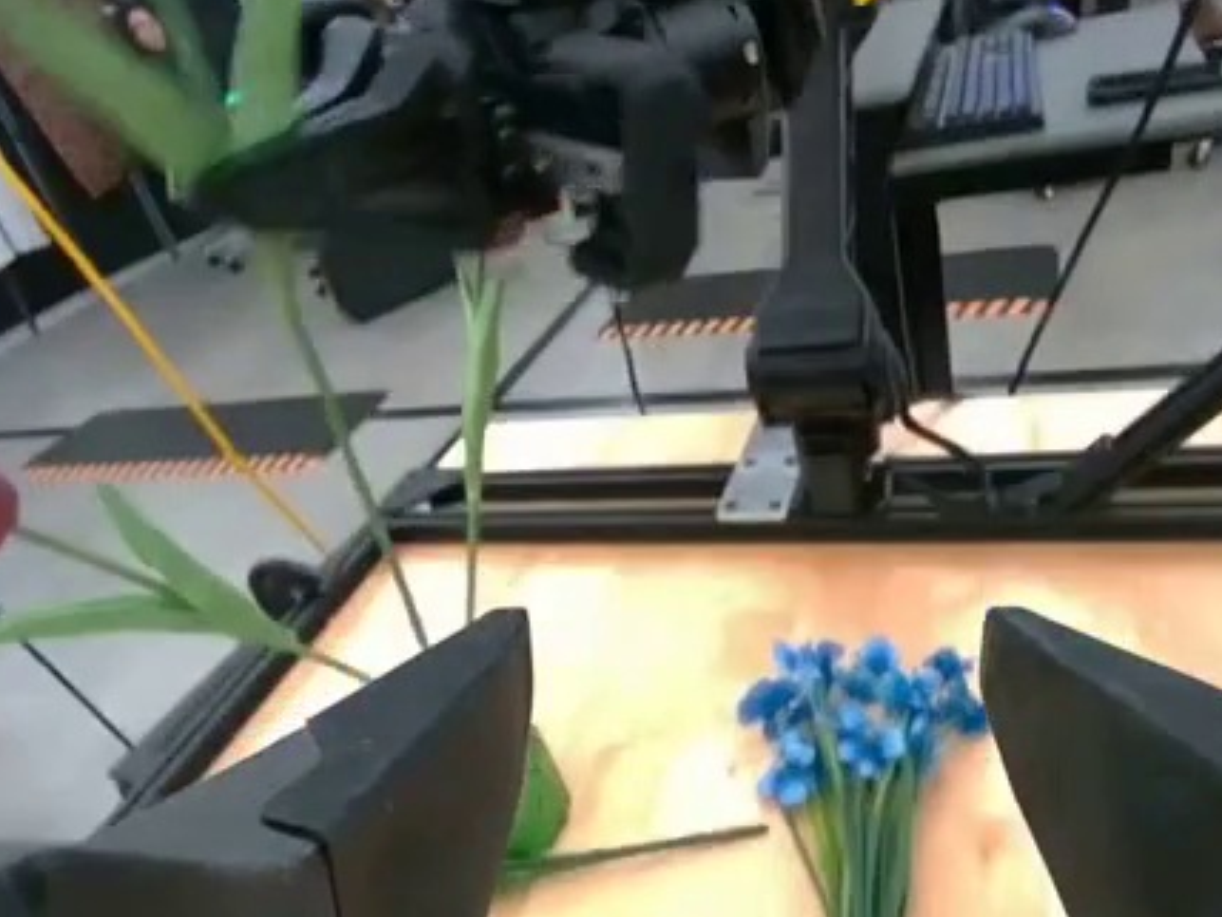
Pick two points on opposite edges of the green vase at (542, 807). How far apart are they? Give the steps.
Actual size ≈ 5.1 cm
Edges: (532, 859), (552, 756)
Size in the image = √((552 − 532)² + (859 − 756)²) = 105 px
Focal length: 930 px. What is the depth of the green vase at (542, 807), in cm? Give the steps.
Depth = focal length × actual size / size in the image = 930 × 5.1 / 105 = 45.2 cm
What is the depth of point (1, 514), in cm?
29.8
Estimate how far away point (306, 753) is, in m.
0.07
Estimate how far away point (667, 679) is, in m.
0.56
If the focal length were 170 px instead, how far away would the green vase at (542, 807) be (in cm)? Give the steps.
Depth = focal length × actual size / size in the image = 170 × 5.1 / 105 = 8.3 cm
